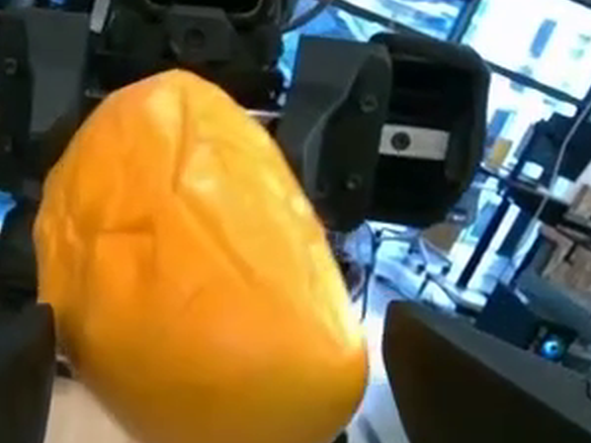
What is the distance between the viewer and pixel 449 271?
4692mm

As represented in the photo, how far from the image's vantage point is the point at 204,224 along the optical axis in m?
0.094

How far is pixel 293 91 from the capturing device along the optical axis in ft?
0.585

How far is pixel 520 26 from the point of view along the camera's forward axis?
5.220 m

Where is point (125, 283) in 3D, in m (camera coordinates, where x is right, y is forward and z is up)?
(-0.025, 0.094, -0.009)

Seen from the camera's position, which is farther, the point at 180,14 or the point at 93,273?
the point at 180,14

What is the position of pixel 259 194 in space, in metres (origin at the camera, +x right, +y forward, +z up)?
(-0.006, 0.098, 0.004)

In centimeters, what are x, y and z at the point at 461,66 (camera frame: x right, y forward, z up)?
(5.0, 21.2, 4.8)

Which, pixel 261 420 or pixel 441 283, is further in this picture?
pixel 441 283

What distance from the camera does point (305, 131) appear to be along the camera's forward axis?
0.513 feet

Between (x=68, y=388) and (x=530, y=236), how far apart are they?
4173mm

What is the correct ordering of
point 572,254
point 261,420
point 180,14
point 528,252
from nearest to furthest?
point 261,420, point 180,14, point 572,254, point 528,252

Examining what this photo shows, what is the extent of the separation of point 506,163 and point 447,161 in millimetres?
4797

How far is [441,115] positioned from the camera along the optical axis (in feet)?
0.727

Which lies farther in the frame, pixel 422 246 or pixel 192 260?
pixel 422 246

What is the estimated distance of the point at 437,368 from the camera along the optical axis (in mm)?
95

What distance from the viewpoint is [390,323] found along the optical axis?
0.364ft

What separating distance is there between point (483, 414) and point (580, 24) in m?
5.690

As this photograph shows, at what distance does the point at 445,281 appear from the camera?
4.557 m

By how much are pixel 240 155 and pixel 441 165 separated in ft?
0.444

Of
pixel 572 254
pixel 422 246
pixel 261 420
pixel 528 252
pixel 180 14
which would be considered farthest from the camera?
pixel 422 246

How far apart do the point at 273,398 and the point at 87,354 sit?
31 mm

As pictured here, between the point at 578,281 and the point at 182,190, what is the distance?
417.3cm
